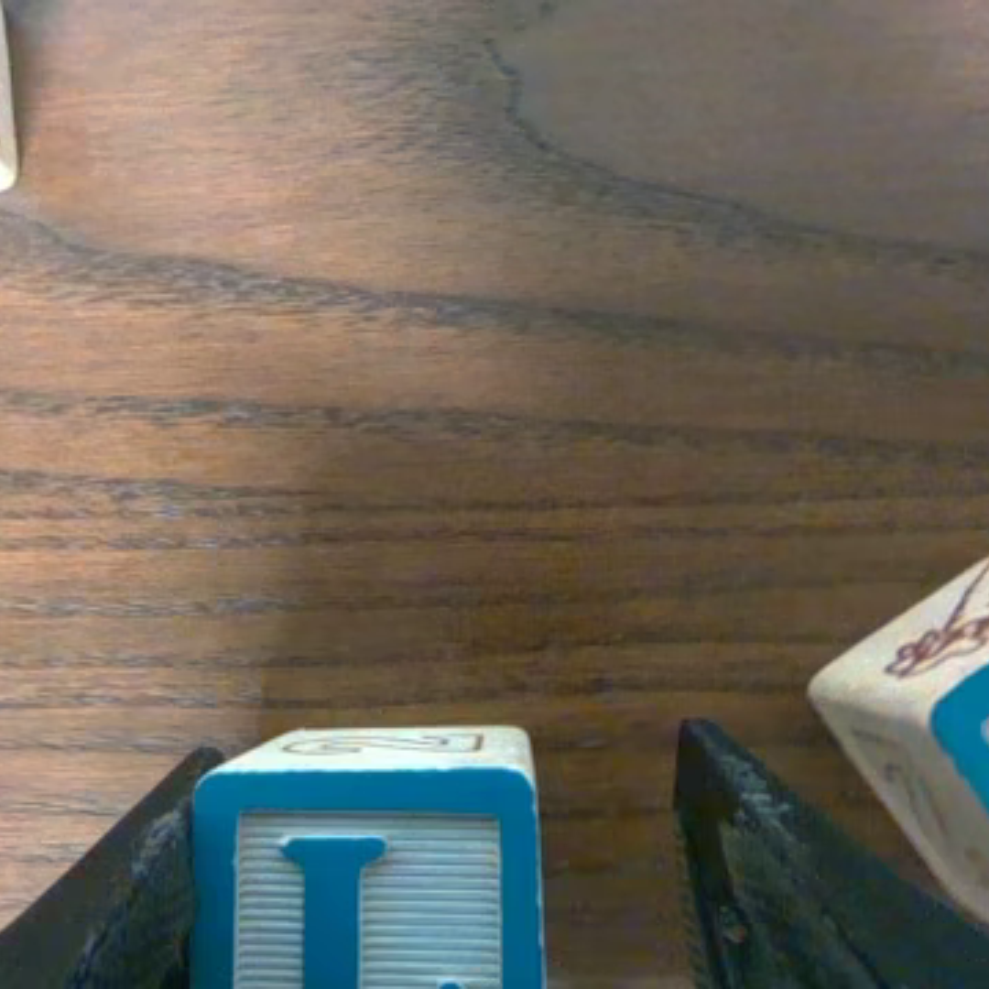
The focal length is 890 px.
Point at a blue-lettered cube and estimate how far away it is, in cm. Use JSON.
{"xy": [366, 828], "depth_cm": 7.3}
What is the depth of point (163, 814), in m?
0.08
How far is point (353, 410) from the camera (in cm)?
11.4
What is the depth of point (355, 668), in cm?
10.9
